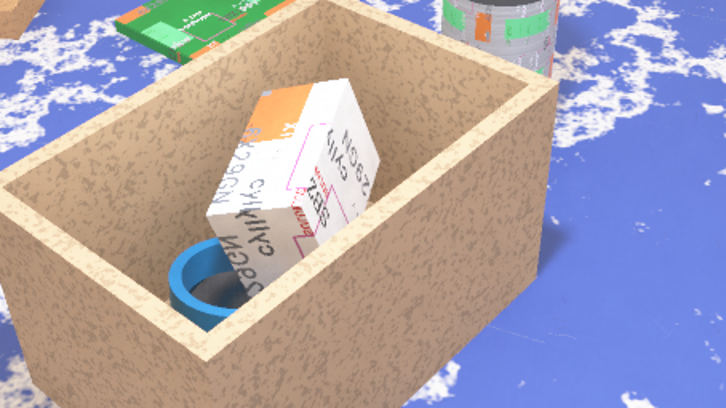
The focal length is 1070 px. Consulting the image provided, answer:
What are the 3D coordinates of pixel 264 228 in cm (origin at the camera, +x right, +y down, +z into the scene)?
(-5.9, 1.4, 63.2)

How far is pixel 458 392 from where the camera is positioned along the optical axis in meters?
0.701

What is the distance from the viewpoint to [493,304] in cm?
73.9

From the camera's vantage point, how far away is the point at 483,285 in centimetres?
71.2

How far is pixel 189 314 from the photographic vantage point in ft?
2.155

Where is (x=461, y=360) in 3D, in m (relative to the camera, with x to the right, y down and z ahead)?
(0.065, 0.105, 0.721)

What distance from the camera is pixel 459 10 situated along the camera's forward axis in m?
0.790

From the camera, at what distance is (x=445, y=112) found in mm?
733

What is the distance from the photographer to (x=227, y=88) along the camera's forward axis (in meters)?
0.718

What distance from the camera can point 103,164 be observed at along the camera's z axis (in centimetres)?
65.6

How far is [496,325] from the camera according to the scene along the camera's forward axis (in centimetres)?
74.5

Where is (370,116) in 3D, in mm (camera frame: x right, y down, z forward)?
(5, -65, 789)
